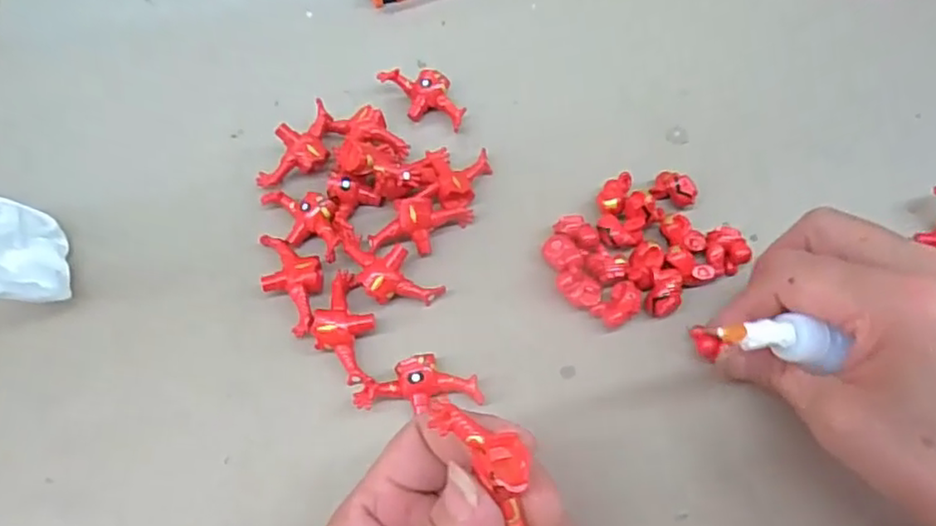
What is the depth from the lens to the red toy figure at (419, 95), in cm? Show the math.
Edge pixels: (377, 74), (459, 130)
Real span parallel to the image plane ≈ 5.0 cm
Span in pixels = sqrt((459 - 377)^2 + (130 - 74)^2) = 99 px
Focal length ≈ 640 px
Distance from the camera = focal length * real span / span in pixels = 640 * 5.0 / 99 = 32.3 cm
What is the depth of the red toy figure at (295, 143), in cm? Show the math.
Edge pixels: (256, 179), (331, 126)
Real span parallel to the image plane ≈ 4.4 cm
Span in pixels = sqrt((331 - 256)^2 + (179 - 126)^2) = 92 px
Distance from the camera = focal length * real span / span in pixels = 640 * 4.4 / 92 = 30.6 cm
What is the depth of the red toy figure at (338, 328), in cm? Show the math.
Edge pixels: (341, 271), (352, 385)
Real span parallel to the image plane ≈ 4.8 cm
Span in pixels = sqrt((352 - 341)^2 + (385 - 271)^2) = 115 px
Distance from the camera = focal length * real span / span in pixels = 640 * 4.8 / 115 = 26.7 cm
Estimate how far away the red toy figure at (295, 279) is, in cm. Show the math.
Edge pixels: (264, 235), (303, 336)
Real span parallel to the image plane ≈ 4.7 cm
Span in pixels = sqrt((303 - 264)^2 + (336 - 235)^2) = 108 px
Distance from the camera = focal length * real span / span in pixels = 640 * 4.7 / 108 = 27.9 cm
